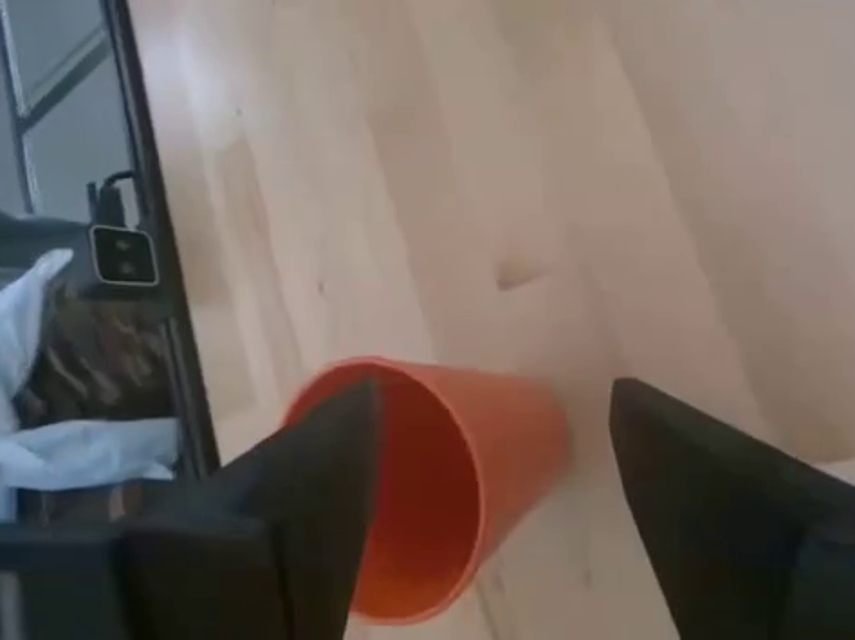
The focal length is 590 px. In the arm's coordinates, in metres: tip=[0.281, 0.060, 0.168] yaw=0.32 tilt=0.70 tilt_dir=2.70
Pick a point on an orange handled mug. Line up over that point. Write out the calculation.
Orange handled mug: pixel (475, 435)
Spot straight below the gripper: (677, 393)
Offset right in the image ≈ -0.035 m
Offset up in the image ≈ -0.010 m
Image right, in the arm's axes = (cos(yaw), sin(yaw)) = (cos(0.32), sin(0.32)) = (0.949, 0.315)
Image up, in the arm's axes = (-sin(yaw), cos(yaw)) = (-0.315, 0.949)
Move = offset right × image right + offset up × image up = -0.035 × (0.949, 0.315) + (-0.010) × (-0.315, 0.949) = (-0.030, -0.021) m
Target = tip + move = (0.281, 0.060) + (-0.030, -0.021) = (0.251, 0.039) m
Length of the move = √((-0.030)² + (-0.021)²) = 0.037 m
Lined up to begin with (within 0.02 m)? 0.037 ≥ 0.02, so no
